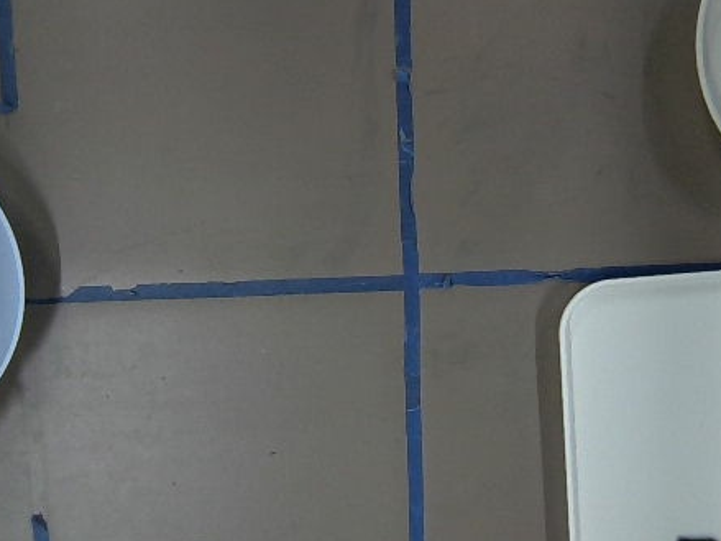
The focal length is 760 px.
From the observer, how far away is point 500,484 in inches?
19.81

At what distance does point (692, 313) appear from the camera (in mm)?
493

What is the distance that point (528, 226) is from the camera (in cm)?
48.8

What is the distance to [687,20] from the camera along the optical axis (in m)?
0.479

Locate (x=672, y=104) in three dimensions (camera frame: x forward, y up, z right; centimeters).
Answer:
(48.3, 10.6, 19.9)

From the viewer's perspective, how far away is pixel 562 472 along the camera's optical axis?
503 millimetres

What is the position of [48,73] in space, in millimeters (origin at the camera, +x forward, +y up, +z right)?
(473, 120, -190)

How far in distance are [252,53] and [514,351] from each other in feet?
0.823

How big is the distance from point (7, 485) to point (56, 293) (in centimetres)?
13.0

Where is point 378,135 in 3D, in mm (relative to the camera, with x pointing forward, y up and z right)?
(480, 84, 11)

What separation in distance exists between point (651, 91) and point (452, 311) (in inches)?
7.41

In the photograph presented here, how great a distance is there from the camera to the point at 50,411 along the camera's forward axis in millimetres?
492

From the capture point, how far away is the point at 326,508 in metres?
0.502

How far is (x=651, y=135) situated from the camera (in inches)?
19.09

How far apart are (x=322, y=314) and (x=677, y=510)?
0.272 meters

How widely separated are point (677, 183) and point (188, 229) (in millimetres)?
314

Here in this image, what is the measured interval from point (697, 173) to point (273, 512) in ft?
1.156

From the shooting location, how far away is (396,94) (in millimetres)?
478
